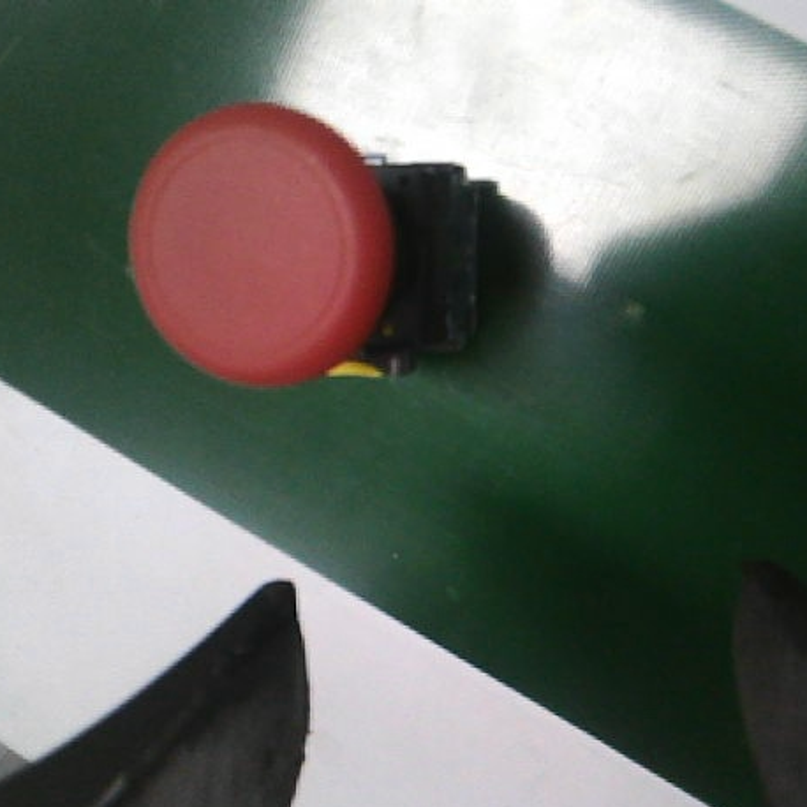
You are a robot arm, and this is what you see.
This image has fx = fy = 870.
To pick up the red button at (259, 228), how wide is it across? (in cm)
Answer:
~2.9 cm
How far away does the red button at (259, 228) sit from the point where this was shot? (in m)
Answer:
~0.093 m
